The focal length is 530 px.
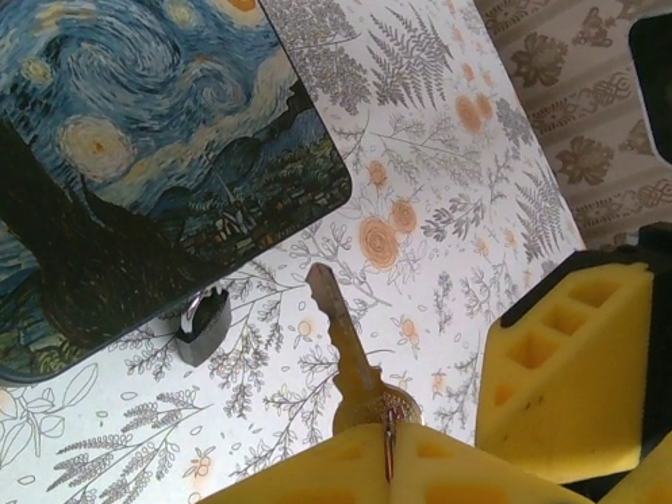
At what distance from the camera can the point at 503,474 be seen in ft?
0.228

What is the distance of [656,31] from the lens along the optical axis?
0.118 meters

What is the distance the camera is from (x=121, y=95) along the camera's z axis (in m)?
0.195

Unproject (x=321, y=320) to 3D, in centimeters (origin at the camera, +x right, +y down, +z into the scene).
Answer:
(-0.9, 4.3, 32.8)

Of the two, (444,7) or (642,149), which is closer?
(444,7)

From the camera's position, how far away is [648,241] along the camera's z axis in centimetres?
14.0

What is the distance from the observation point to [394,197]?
1.339ft

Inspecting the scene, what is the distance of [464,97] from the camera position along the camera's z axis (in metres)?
0.525

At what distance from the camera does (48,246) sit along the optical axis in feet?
0.548

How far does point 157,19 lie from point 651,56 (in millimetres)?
179

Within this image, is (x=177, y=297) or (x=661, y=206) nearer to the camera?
(x=177, y=297)

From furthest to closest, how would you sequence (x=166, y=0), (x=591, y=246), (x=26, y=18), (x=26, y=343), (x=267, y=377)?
(x=591, y=246)
(x=267, y=377)
(x=166, y=0)
(x=26, y=18)
(x=26, y=343)

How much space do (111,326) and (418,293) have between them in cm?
26.1

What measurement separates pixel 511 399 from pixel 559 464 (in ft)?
0.080

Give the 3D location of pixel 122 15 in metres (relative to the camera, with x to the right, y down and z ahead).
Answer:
(-0.080, -0.089, 0.205)

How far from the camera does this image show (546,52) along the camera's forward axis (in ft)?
2.067

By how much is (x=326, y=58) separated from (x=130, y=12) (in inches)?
8.30

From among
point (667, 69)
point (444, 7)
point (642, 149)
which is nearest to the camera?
point (667, 69)

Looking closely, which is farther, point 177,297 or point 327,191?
point 327,191

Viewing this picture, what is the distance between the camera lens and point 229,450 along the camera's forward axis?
0.267 meters

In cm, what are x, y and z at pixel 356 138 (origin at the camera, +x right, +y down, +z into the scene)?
(1.6, -8.5, 39.7)

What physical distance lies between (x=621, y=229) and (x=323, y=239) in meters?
0.496

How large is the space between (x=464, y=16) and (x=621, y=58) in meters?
0.190
